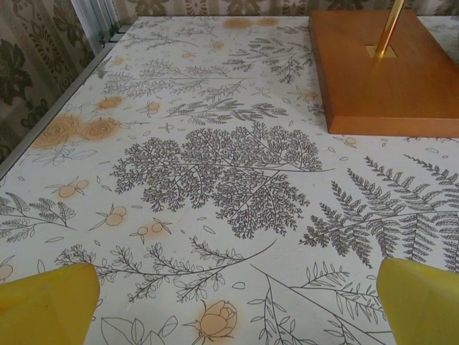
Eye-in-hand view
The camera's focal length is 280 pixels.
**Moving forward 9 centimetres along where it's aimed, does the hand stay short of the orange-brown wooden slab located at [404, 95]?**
Yes

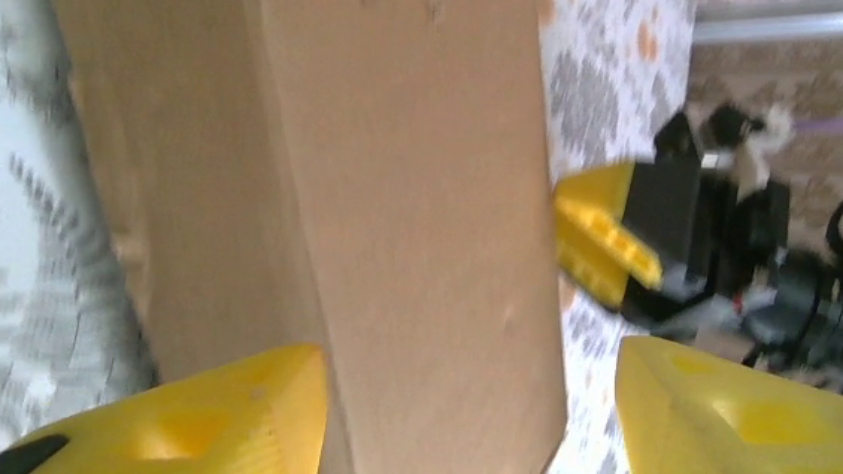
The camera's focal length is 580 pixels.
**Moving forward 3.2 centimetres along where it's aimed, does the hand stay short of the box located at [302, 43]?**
Yes

